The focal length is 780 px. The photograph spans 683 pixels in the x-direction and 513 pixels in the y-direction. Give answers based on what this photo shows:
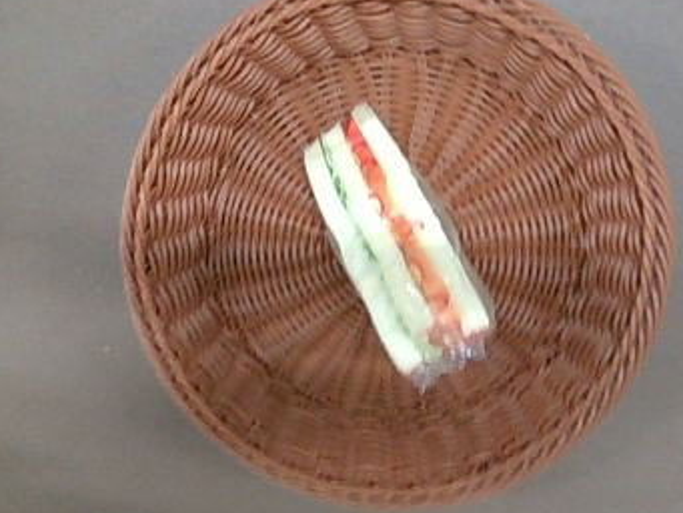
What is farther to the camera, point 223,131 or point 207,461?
point 207,461

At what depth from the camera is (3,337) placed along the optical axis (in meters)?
0.496

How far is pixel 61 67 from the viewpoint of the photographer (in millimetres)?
463

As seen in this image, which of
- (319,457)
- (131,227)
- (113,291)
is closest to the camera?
(131,227)

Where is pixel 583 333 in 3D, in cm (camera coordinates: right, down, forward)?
(13.8, 4.4, 43.8)

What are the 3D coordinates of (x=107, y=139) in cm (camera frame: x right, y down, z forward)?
(-14.0, -7.0, 46.9)

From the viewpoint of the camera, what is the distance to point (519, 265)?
450mm

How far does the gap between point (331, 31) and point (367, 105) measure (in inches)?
1.74

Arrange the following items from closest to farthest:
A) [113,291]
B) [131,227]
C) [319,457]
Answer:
[131,227]
[319,457]
[113,291]

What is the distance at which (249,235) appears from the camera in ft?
1.511

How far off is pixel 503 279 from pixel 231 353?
0.168 m

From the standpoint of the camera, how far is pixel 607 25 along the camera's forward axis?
1.439ft

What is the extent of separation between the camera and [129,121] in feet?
1.528

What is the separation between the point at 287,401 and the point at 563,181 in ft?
0.683

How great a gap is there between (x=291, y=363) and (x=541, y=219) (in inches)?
6.76

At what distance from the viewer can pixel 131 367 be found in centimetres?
49.4

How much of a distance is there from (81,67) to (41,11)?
1.50 inches

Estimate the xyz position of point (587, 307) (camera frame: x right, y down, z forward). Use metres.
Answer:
(0.141, 0.030, 0.442)

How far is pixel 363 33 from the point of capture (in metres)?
0.422

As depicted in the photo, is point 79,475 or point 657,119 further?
point 79,475

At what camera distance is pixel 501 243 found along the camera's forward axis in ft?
1.464

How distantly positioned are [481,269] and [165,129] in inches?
7.54
